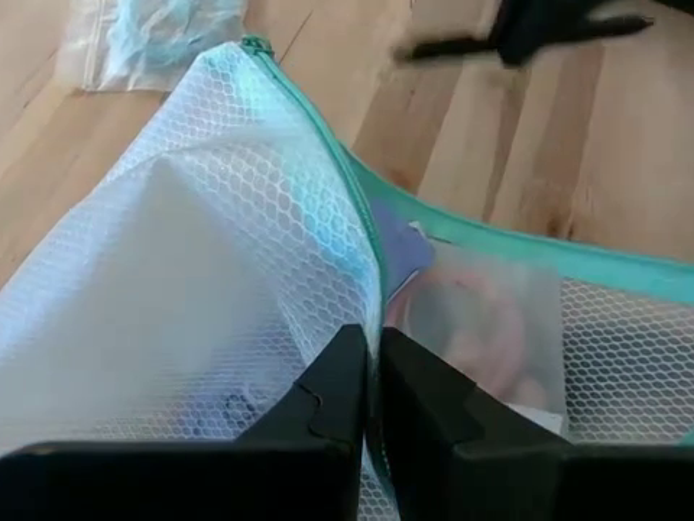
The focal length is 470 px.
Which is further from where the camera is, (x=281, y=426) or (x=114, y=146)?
(x=114, y=146)

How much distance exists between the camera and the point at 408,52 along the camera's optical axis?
307 millimetres

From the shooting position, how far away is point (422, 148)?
0.280 m

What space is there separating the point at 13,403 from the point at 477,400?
7.60 inches

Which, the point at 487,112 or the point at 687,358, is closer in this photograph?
the point at 687,358

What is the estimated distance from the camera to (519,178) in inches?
11.05

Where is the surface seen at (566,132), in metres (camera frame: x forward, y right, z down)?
(0.299, 0.137, -0.080)

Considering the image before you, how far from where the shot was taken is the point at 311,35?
30.0cm

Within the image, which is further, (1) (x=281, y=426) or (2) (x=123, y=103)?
(2) (x=123, y=103)

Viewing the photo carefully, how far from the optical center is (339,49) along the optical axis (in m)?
0.299

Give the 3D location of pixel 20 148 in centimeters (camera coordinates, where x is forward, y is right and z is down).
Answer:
(24.3, -17.5, -6.0)

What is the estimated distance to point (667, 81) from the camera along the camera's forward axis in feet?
1.077

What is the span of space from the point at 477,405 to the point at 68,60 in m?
0.304

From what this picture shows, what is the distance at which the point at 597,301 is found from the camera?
0.245 metres

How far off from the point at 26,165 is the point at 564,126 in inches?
12.40

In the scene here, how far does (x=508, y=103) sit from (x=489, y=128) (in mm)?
26

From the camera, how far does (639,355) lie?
237 millimetres
